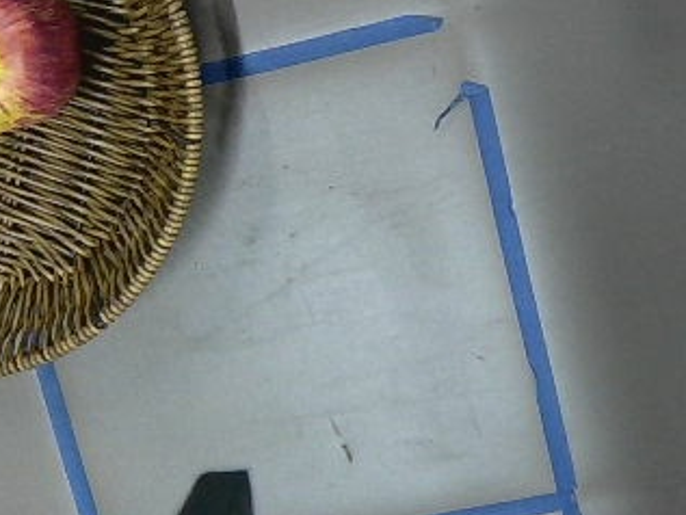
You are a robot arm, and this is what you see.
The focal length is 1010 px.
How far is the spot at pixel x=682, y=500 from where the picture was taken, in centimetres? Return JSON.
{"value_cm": 47.6}
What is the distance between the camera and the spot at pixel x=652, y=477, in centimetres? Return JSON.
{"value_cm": 47.6}
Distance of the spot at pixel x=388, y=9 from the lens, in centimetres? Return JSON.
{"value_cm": 44.1}
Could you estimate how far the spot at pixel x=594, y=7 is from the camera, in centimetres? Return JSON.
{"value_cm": 42.4}
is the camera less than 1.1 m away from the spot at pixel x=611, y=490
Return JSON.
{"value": true}
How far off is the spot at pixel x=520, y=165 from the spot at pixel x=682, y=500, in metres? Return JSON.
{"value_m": 0.180}
